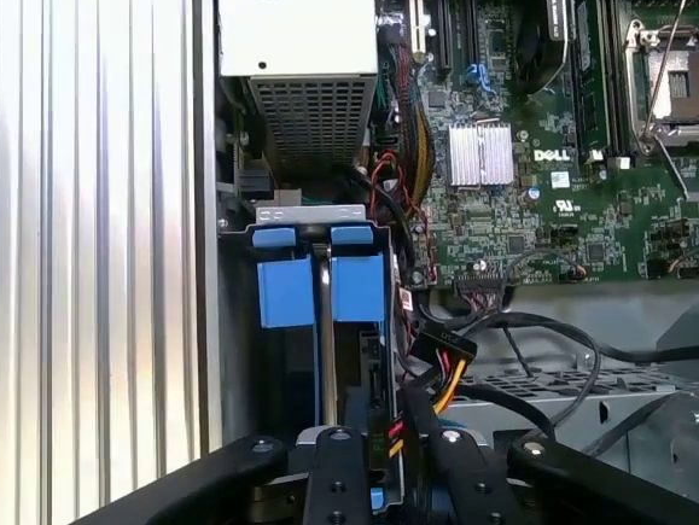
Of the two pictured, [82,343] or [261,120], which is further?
[82,343]

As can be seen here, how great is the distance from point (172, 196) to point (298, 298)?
0.663ft

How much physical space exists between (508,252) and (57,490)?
36.0 centimetres

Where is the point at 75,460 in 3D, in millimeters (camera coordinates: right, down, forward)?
(-194, 140, 333)

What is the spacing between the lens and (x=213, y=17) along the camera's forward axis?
0.187 meters

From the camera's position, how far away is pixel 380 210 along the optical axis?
280 millimetres

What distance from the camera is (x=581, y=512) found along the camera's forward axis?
0.092 meters

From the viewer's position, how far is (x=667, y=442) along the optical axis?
21.9 centimetres

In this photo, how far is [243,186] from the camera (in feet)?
0.691

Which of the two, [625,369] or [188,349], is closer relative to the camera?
[625,369]

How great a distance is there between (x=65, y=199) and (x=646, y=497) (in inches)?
14.88

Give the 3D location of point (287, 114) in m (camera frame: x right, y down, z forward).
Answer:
(-0.029, -0.071, 0.229)

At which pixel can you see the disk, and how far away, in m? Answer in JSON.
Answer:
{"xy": [325, 339], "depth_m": 0.199}

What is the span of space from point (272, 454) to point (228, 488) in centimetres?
1.3

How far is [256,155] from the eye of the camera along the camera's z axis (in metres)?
0.226

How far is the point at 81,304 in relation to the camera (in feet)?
1.117

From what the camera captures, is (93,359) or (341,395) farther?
(93,359)

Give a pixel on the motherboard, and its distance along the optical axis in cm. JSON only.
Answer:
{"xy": [569, 157], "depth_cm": 34.5}

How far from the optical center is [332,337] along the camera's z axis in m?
0.198
